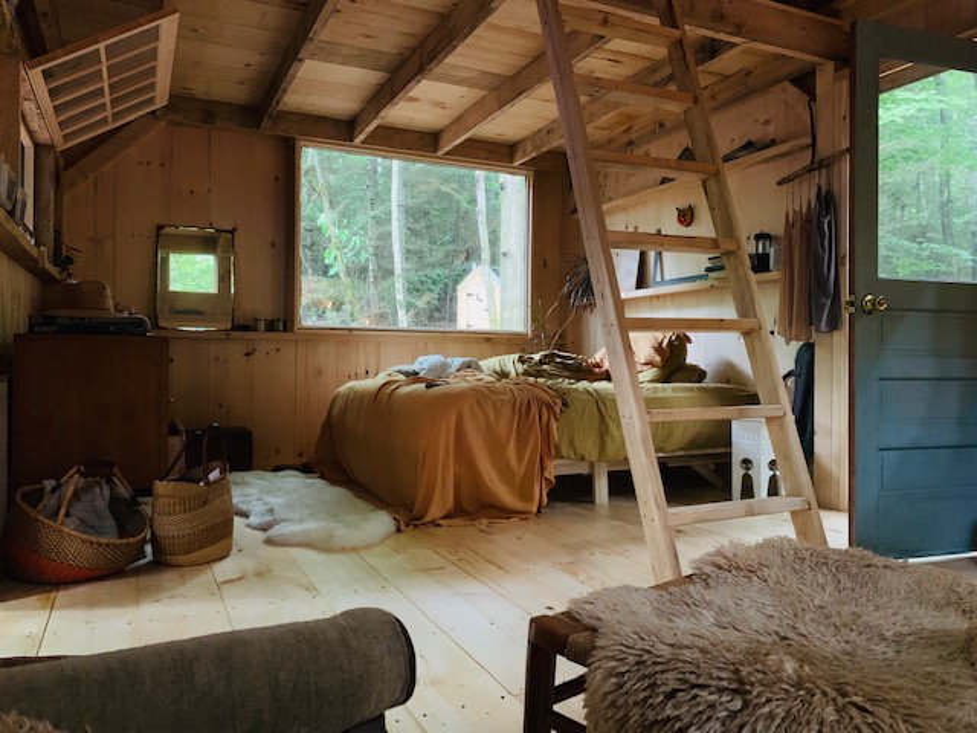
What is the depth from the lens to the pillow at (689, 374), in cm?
435.9
